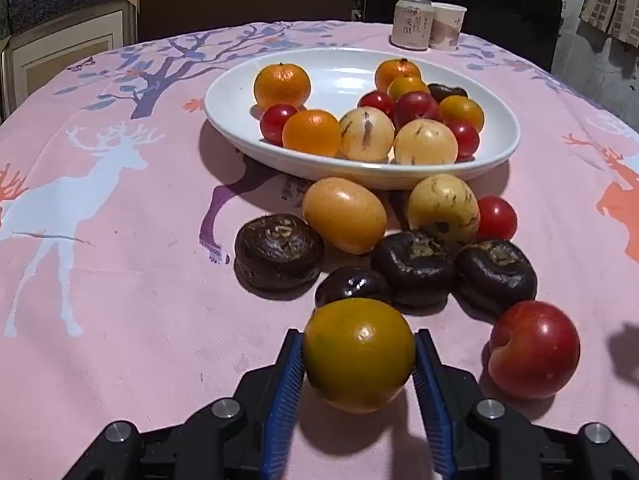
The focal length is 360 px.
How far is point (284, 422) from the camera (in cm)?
8.4
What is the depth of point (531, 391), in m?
0.122
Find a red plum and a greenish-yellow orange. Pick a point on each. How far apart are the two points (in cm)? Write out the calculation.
Red plum: pixel (533, 348), depth ≈ 12.1 cm
Greenish-yellow orange: pixel (357, 353), depth ≈ 10.3 cm
Difference across the image ≈ 6.6 cm
Depth difference = 12.1 - 10.3 = 1.8 cm
Straight-line distance = √(difference across the image² + depth difference²) = √(6.6² + 1.8²) = 6.8 cm
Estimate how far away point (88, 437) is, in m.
0.099
